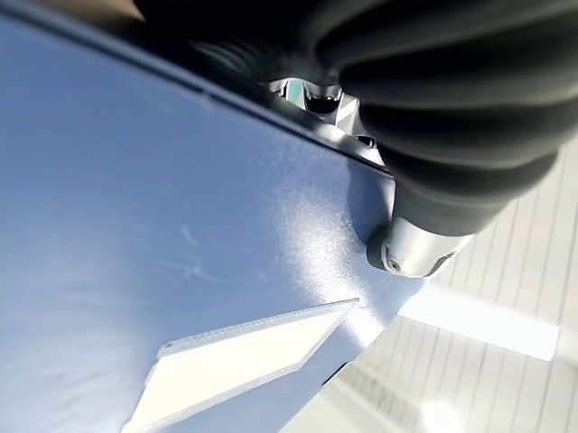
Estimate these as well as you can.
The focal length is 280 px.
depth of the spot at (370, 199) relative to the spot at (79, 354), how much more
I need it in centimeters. 2 centimetres.
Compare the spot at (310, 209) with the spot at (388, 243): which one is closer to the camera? The spot at (310, 209).
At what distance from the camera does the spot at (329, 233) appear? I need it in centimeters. 9 centimetres.
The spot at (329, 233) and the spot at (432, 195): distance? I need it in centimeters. 3 centimetres.
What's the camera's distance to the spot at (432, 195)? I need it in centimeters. 7 centimetres.
